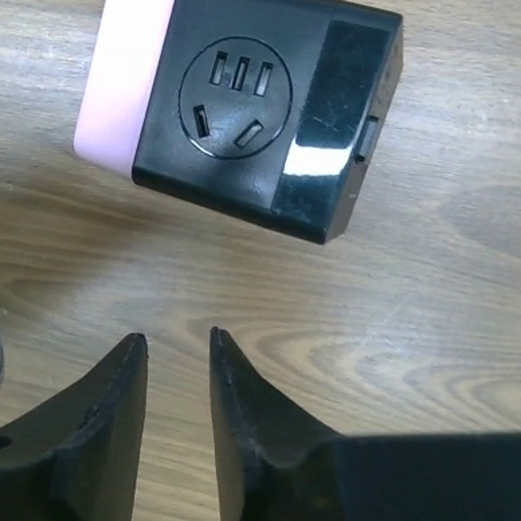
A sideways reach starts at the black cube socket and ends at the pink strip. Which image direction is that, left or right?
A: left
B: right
A
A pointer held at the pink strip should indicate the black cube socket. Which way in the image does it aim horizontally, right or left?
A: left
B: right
B
